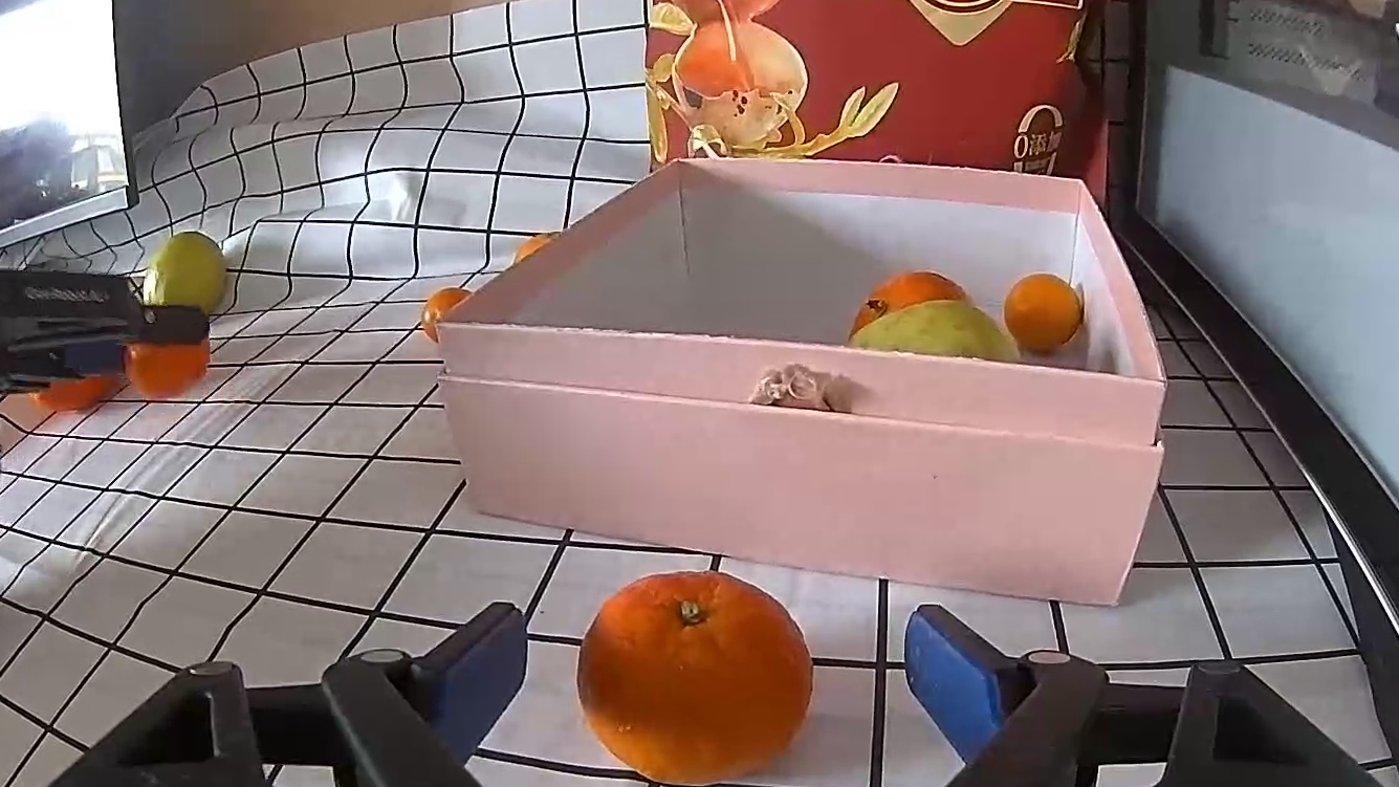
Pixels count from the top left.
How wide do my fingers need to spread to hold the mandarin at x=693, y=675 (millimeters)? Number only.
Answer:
42
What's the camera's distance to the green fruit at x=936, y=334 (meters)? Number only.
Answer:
0.21
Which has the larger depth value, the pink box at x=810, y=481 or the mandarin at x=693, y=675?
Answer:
pink box
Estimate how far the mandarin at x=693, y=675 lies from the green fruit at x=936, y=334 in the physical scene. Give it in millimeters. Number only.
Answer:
125
